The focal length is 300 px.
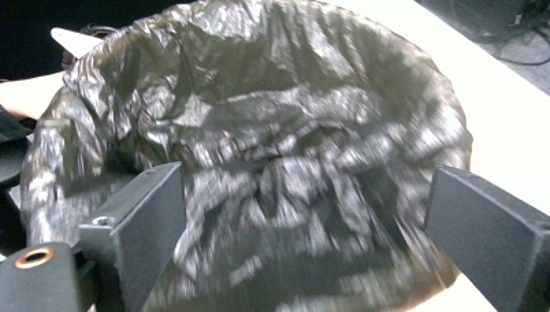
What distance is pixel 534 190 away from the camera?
13.33 inches

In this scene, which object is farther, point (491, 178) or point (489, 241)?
point (491, 178)

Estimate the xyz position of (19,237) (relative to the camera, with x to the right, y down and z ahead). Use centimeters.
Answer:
(-41.0, 13.1, 47.7)

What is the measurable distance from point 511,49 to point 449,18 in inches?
14.51

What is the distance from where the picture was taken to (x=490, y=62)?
454mm

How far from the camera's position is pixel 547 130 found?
15.08 inches

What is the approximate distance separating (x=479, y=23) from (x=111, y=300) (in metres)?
1.876

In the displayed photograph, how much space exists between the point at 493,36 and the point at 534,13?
23.7 cm

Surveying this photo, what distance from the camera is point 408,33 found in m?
0.495

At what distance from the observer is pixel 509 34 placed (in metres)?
1.479

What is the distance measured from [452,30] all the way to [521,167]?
26.5 cm

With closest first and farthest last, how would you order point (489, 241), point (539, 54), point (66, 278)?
point (66, 278)
point (489, 241)
point (539, 54)

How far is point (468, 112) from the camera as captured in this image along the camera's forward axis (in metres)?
0.403

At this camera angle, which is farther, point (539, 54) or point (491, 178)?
point (539, 54)

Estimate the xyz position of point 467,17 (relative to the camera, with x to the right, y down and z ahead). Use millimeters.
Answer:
(957, -692, 1461)

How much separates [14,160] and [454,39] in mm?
665

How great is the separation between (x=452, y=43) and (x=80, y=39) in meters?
0.520

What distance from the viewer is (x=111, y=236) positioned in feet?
0.198

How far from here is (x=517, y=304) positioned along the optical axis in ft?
0.210

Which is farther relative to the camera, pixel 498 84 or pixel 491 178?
pixel 498 84

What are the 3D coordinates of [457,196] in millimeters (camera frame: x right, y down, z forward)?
(51, 11, 83)

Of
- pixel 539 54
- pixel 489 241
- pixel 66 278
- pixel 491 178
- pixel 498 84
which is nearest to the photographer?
pixel 66 278

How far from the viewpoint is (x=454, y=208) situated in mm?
84
